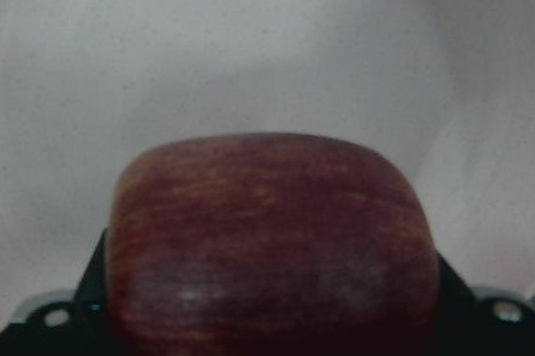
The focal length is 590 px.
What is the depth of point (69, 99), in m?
0.174
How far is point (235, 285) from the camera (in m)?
0.103
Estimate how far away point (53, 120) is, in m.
0.177
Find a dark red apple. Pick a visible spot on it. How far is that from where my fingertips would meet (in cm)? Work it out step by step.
Where the fingertips would meet: at (260, 254), depth ≈ 15.9 cm
Dark red apple: at (274, 284), depth ≈ 10.4 cm
Forward = object depth - fingertip depth = 10.4 - 15.9 = -5.5 cm
Right of the fingertips ≈ -0.2 cm
Down from the fingertips ≈ -0.8 cm
Straight-line distance = √(forward² + right² + down²) = √((-5.5)² + (-0.2)² + (-0.8)²) = 5.6 cm
